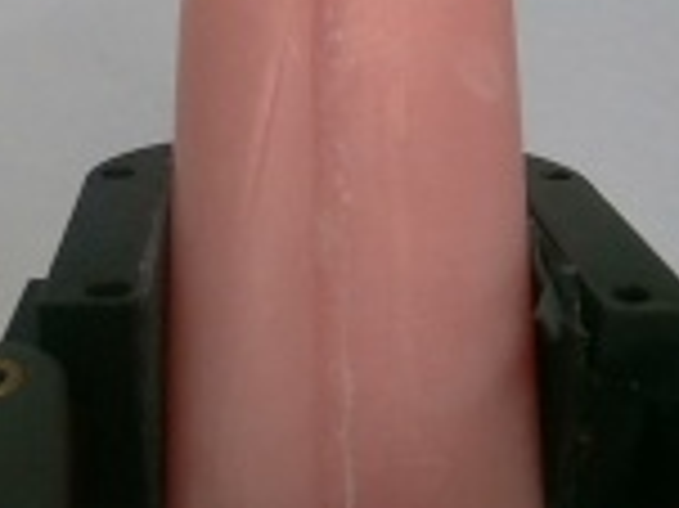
From where this photo was taken, how far away is the spot at pixel 582,20?
0.236 m
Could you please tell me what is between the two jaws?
A long, smooth pink object is between the two jaws.
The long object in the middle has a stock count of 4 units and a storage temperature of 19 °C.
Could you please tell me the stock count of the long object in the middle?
4 units.
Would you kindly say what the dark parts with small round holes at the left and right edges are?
Gripper jaws.
The spot at pixel 402,456 closer than the spot at pixel 29,182? Yes or no?
yes
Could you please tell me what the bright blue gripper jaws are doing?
The jaws are black, not blue.
Say which is nearer to the lens: the spot at pixel 173,24 or the spot at pixel 568,415.
the spot at pixel 568,415
